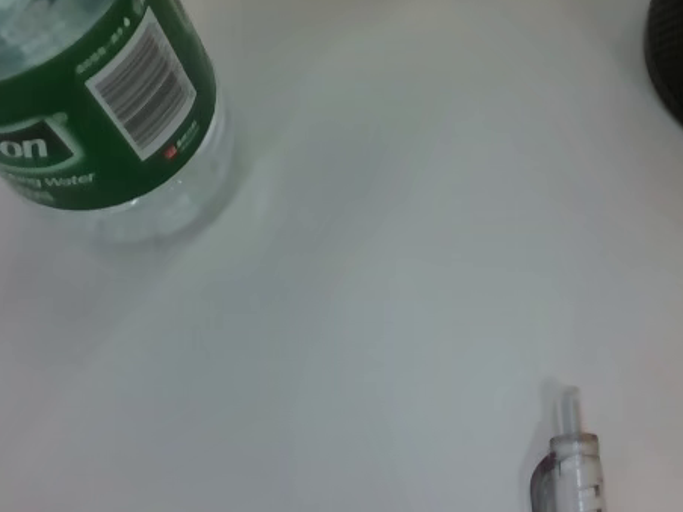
[request] Is it pixel (x=511, y=502) or pixel (x=584, y=91) that's farther from the camera?
[reply] The farther one is pixel (x=584, y=91).
[request] Work out how far pixel (x=142, y=467) is from the camera's viewpoint. In mm, please.
[reply] 219 millimeters.
[request] What's the range from the camera to pixel (x=83, y=135)? In mm, please.
[reply] That's 191 millimeters.
